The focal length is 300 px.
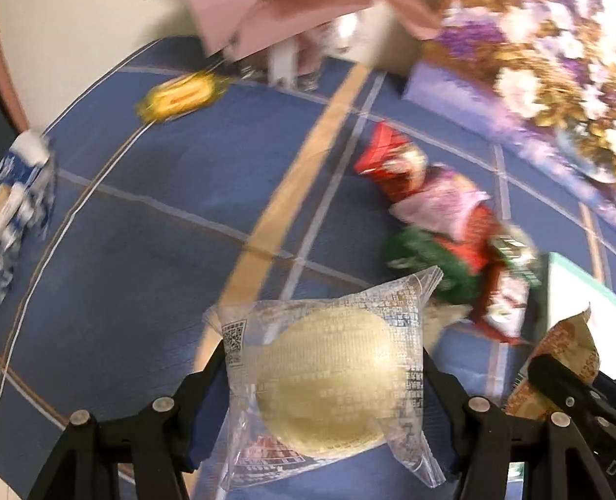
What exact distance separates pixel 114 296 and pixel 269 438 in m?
0.18

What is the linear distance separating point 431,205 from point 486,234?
8.2 centimetres

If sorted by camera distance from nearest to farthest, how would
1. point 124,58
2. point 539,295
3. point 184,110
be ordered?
point 539,295 < point 184,110 < point 124,58

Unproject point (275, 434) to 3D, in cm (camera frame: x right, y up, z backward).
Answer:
(-1.1, -6.0, -8.5)

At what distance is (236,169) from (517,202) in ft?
1.09

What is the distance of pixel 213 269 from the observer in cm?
22.4

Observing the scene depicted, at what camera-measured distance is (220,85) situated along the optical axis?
31.0 cm

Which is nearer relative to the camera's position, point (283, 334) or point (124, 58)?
point (283, 334)

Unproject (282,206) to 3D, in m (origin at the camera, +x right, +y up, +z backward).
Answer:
(-0.022, 0.038, -0.259)

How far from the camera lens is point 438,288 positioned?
20.5cm

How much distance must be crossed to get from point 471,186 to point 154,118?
346 millimetres

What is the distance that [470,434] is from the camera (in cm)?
6.1

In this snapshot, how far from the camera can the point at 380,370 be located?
0.284ft

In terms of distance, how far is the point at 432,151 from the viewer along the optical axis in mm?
327

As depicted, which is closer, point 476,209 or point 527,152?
point 476,209

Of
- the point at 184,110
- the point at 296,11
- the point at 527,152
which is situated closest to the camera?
the point at 296,11

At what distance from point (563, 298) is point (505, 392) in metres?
0.15

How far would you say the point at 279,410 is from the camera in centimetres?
8.5

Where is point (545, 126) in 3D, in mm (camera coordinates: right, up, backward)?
(341, 187, -309)

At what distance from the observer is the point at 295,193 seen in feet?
0.88

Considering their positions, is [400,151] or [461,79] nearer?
[400,151]

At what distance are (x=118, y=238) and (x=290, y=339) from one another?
0.696 feet

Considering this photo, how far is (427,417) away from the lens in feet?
0.26
